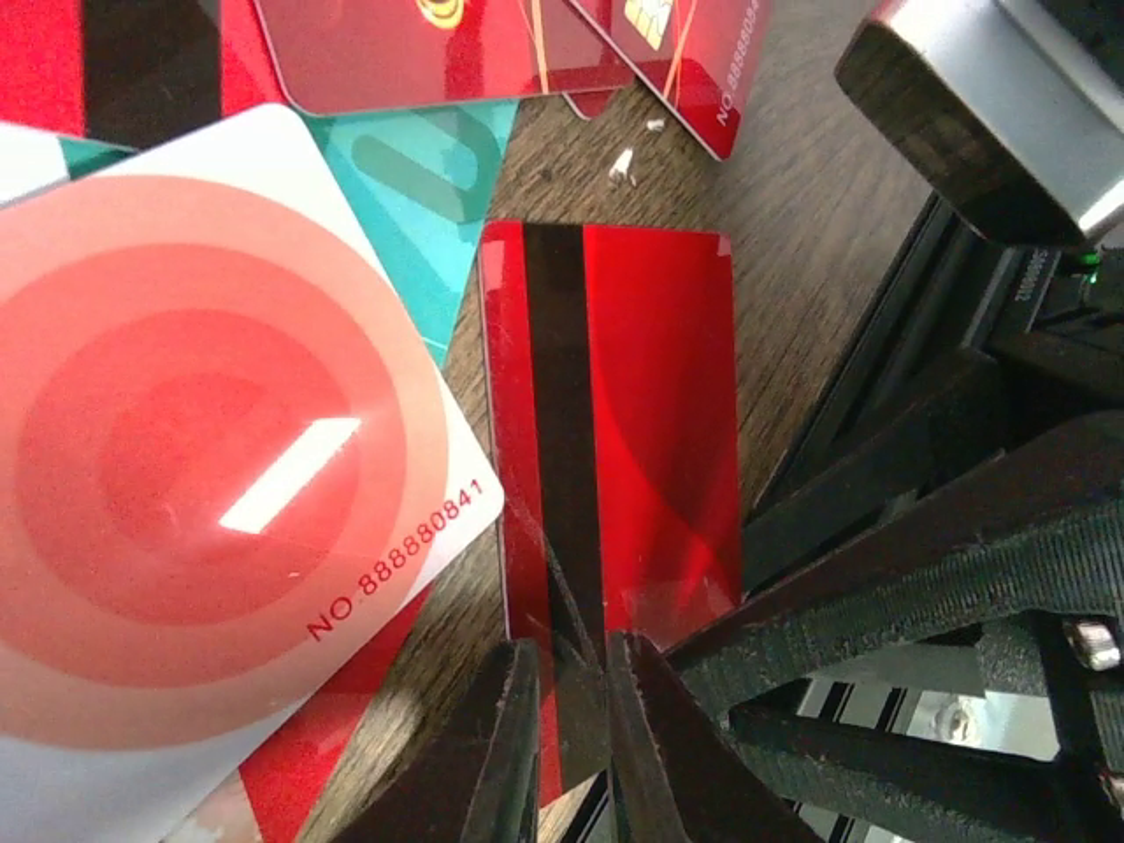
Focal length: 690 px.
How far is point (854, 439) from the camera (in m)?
0.129
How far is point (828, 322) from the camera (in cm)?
14.8
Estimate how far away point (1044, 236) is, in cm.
9.5
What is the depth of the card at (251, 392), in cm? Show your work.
Physical span ≈ 6.5 cm
Endpoints: (251, 111), (251, 750)
Span in the image = 750 − 111 = 639 px
Distance from the camera = focal length × physical span / span in the image = 690 × 6.5 / 639 = 7.0 cm
